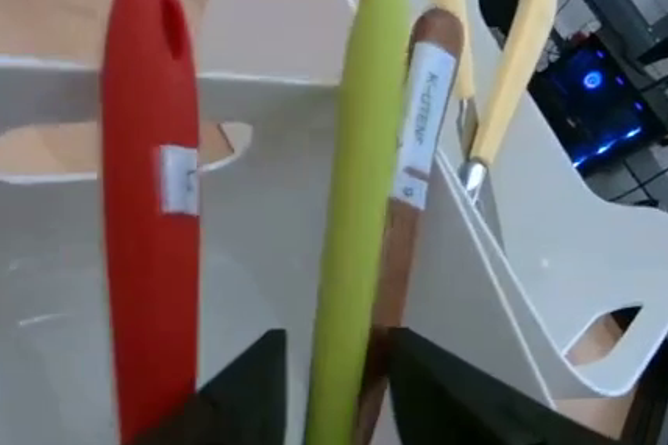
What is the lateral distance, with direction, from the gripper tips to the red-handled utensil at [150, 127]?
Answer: left 31 millimeters
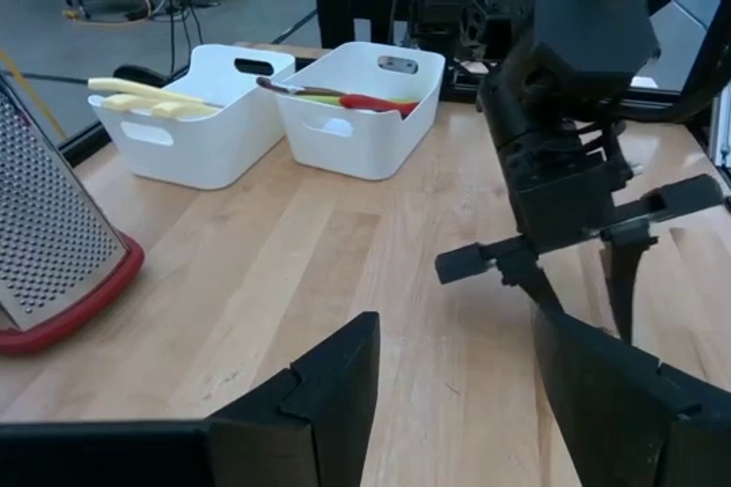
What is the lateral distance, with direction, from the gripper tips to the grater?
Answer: left 244 millimeters
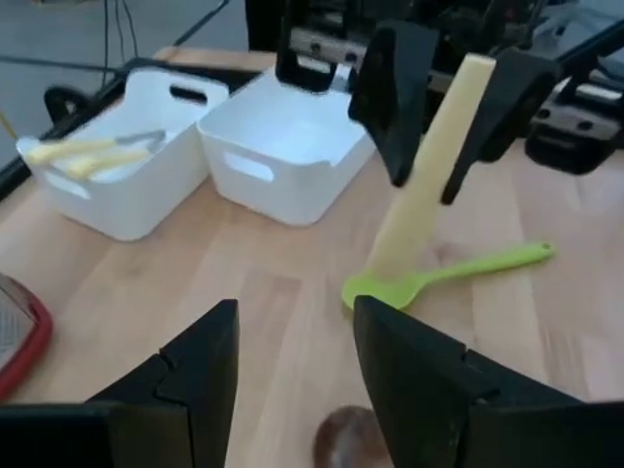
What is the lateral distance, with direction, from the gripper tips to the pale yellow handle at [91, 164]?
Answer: left 148 millimeters
